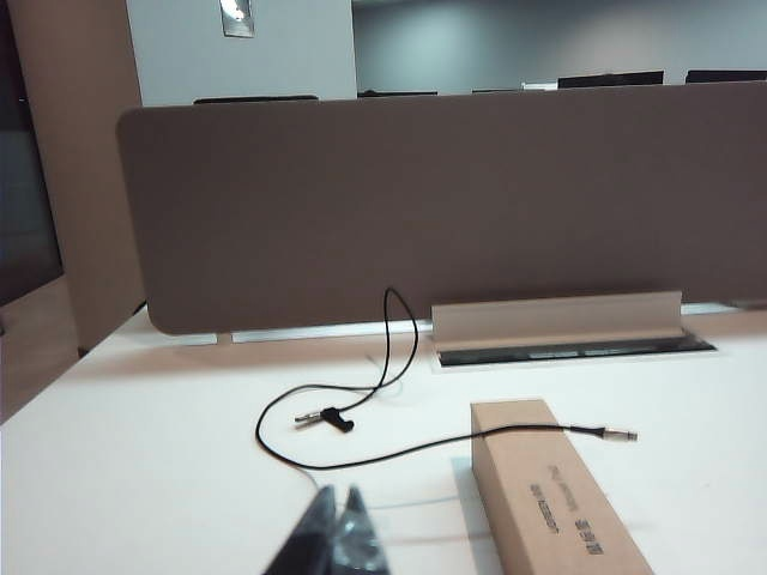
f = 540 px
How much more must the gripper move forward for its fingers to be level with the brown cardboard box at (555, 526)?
Roughly 160 millimetres ahead of the tips.
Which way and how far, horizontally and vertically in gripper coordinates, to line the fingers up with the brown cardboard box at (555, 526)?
It's 107 millimetres right and 212 millimetres down in the gripper's frame.
